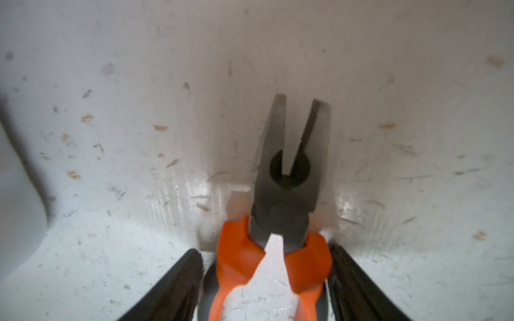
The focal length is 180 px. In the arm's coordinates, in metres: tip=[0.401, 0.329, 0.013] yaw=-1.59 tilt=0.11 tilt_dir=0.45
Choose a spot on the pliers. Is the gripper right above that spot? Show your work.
Pliers: pixel (304, 243)
Going straight down, the gripper lands at: (262, 253)
Offset right in the picture ~ 0.019 m
Offset up in the picture ~ 0.021 m
Picture right, in the arm's axes = (cos(yaw), sin(yaw)) = (cos(-1.59), sin(-1.59)) = (-0.019, -1.000)
Picture up, in the arm's axes = (-sin(yaw), cos(yaw)) = (1.000, -0.019)
Move = offset right * picture right + offset up * picture up = 0.019 * (-0.019, -1.000) + 0.021 * (1.000, -0.019) = (0.021, -0.019) m
Goal = tip + move = (0.401, 0.329) + (0.021, -0.019) = (0.422, 0.310) m
Length of the move = sqrt(0.021**2 + (-0.019)**2) = 0.028 m
Lined up (within 0.02 m)? 0.028 >= 0.02, so no
